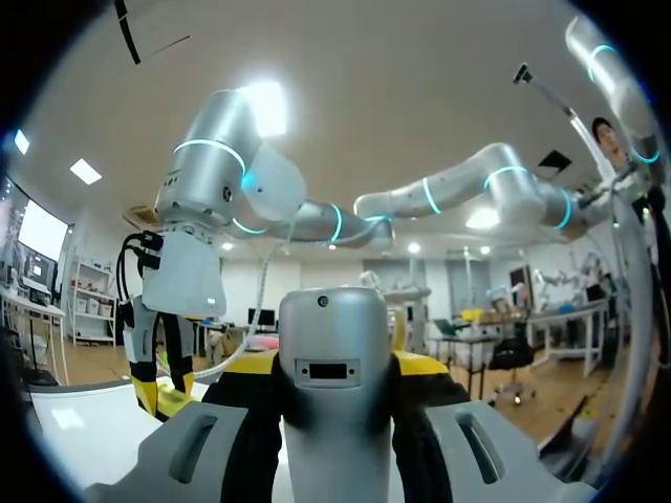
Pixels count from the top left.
Comparing point column 201, row 388 with point column 331, row 267, the nearer to the camera is point column 201, row 388.
By my estimate, point column 455, row 150 is 202 cm from the camera.
From where the picture was taken, point column 343, row 110 is about 166 cm away.
The z-distance from the camera to point column 262, row 78 is 123 cm.
